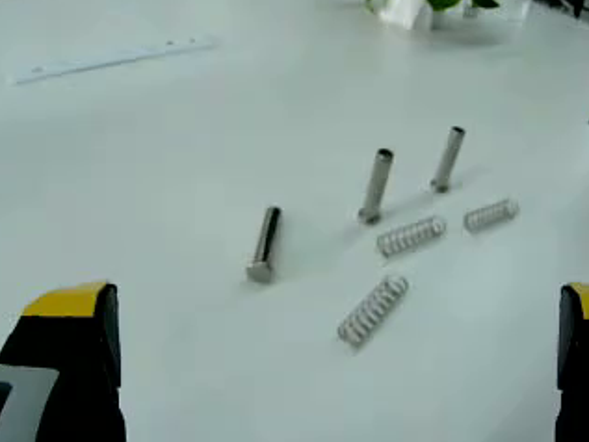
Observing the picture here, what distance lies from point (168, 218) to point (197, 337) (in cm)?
9.6

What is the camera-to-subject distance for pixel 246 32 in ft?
1.857

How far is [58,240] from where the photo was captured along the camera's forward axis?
23.9cm

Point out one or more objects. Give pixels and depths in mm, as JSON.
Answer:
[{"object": "springs", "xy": [370, 311], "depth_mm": 225}]

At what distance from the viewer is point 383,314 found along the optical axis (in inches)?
8.89

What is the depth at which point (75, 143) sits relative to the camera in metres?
0.316

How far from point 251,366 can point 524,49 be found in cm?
84.8

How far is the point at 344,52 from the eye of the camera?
533 millimetres

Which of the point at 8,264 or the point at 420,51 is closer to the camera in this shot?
the point at 8,264

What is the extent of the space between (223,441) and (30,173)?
25.7cm

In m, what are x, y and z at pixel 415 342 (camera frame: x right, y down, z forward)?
(0.067, 0.073, 0.214)

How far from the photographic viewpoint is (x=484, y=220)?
280 millimetres

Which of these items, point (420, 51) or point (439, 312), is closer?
point (439, 312)

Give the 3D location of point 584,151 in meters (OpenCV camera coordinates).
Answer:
(0.357, -0.065, 0.387)

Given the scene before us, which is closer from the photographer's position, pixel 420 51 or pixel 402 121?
pixel 402 121

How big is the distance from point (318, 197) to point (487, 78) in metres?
0.406

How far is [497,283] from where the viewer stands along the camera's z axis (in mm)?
246

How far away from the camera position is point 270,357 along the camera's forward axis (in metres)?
0.204
